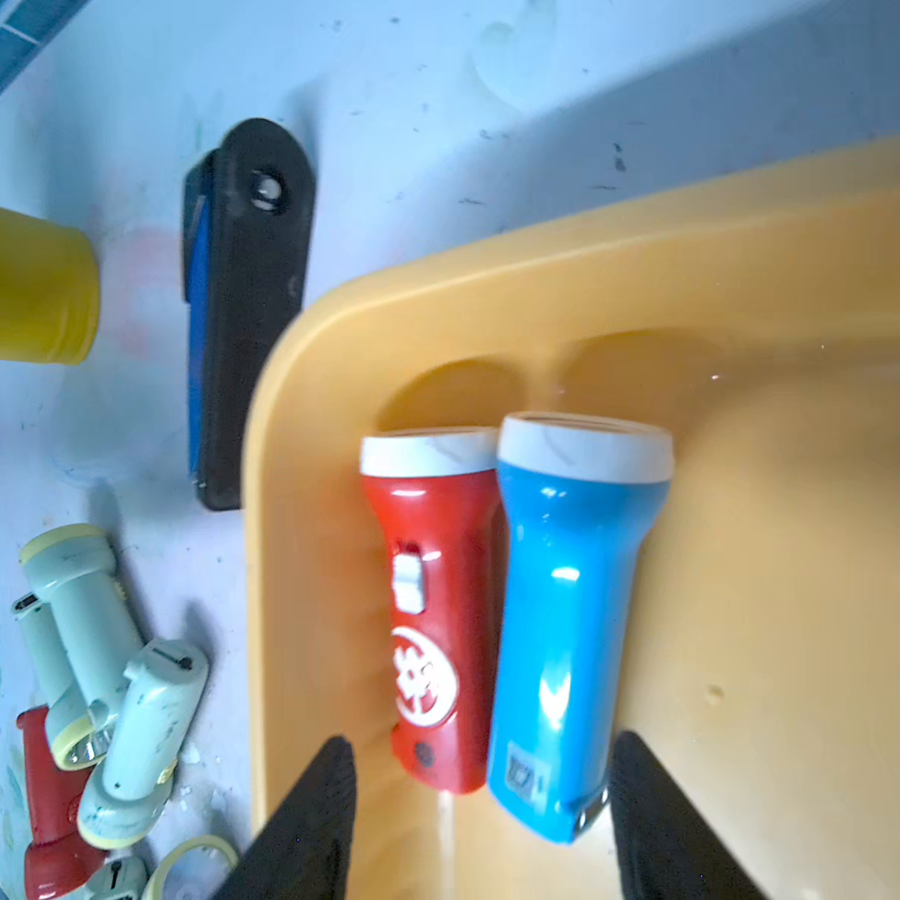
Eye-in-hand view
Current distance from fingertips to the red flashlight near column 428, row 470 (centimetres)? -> 7.5
